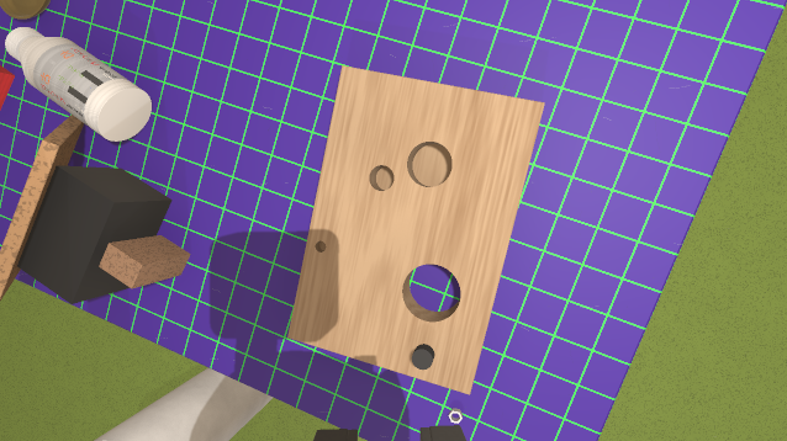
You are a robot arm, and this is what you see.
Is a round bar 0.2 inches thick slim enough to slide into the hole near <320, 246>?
yes

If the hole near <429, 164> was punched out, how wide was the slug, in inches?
1.3

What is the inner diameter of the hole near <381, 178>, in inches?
0.7

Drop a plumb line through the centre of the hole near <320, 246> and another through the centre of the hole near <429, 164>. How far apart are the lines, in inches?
4.1

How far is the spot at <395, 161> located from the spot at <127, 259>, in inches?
8.7

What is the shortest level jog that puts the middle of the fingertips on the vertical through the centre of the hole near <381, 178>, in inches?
3.6

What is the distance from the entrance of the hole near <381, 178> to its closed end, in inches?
0.8

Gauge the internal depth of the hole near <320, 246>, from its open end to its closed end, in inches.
0.3

